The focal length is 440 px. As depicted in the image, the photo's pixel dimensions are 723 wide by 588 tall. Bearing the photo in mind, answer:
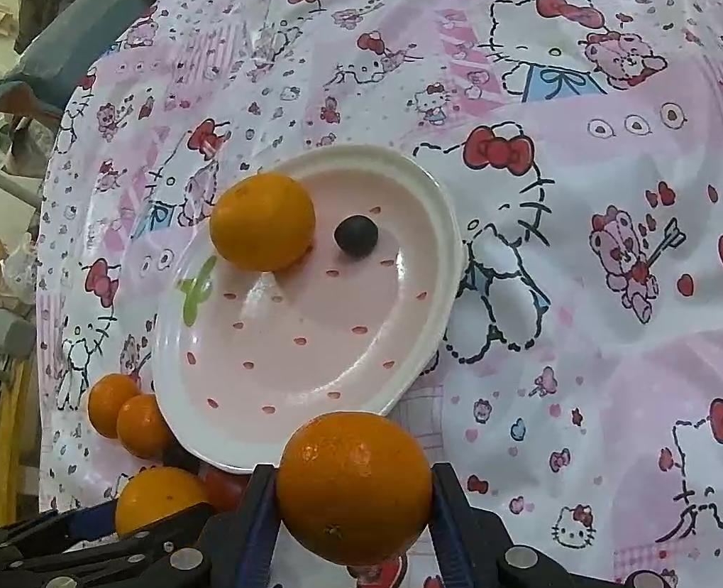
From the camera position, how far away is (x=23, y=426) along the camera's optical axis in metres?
1.123

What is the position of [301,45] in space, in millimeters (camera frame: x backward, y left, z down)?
(-359, 53, -234)

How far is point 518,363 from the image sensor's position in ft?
0.571

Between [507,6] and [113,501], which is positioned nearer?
[113,501]

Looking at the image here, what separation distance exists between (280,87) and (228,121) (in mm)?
64

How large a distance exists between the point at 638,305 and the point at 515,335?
0.061 meters

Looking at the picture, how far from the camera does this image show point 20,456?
1.079 meters

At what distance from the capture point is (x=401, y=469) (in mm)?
98

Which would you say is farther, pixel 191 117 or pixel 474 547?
pixel 191 117

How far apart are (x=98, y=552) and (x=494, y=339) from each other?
0.188 meters

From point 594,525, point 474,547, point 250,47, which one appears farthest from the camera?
point 250,47

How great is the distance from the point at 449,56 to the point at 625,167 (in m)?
0.160

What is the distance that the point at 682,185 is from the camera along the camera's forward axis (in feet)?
0.546

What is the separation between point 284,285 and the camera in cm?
26.5

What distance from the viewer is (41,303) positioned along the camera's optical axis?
0.415 meters

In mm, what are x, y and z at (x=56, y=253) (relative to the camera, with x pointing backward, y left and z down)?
(-430, 359, -64)

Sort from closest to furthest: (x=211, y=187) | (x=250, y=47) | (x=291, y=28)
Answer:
(x=211, y=187), (x=291, y=28), (x=250, y=47)

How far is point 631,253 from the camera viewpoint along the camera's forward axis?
17.3 cm

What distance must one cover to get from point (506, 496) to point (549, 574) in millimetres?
99

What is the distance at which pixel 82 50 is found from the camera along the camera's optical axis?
1.528 ft

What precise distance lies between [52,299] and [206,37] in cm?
36.8

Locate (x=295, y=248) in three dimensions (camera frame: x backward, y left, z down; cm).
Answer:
(-25.0, 3.8, -2.6)

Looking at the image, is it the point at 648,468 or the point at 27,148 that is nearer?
the point at 648,468
